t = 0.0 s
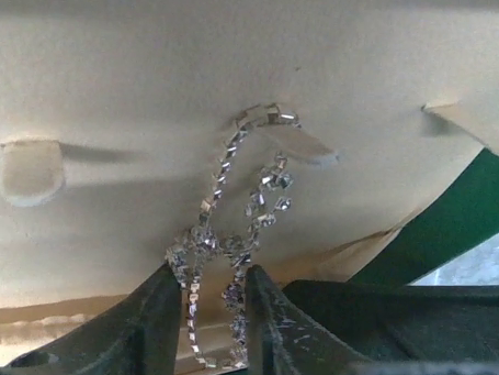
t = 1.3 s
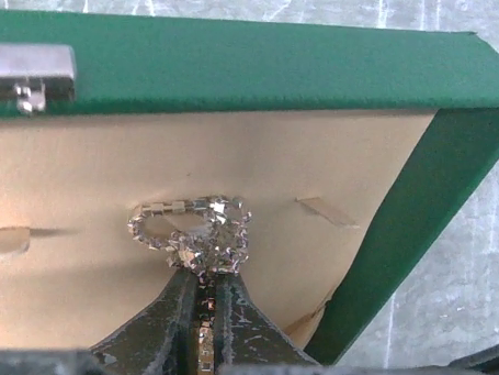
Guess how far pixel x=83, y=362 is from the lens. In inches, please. 1.4 inches
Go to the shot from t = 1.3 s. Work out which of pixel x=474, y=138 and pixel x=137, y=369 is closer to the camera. pixel x=137, y=369
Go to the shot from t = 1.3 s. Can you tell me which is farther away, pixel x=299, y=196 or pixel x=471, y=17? pixel x=471, y=17
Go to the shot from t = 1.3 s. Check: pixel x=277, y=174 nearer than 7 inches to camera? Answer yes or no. yes
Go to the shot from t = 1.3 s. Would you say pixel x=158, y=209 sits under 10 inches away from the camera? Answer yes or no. yes
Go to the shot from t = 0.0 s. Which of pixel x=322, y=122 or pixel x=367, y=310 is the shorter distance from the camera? pixel x=322, y=122
